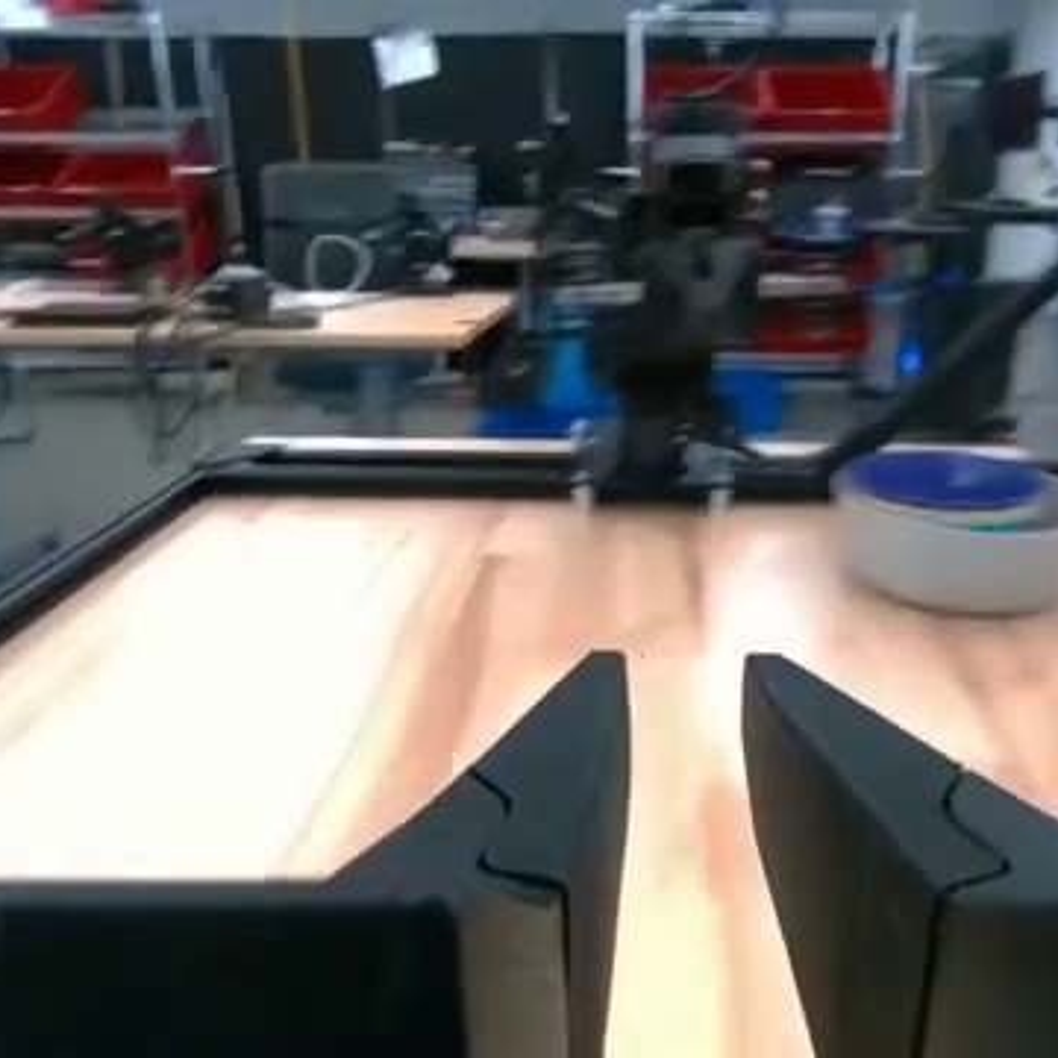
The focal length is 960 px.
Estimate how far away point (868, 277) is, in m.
4.13
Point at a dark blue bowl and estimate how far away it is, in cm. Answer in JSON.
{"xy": [962, 483], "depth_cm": 64.6}
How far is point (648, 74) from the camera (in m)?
4.67
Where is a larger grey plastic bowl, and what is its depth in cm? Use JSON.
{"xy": [956, 571], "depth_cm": 57.9}
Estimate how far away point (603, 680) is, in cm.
9.7
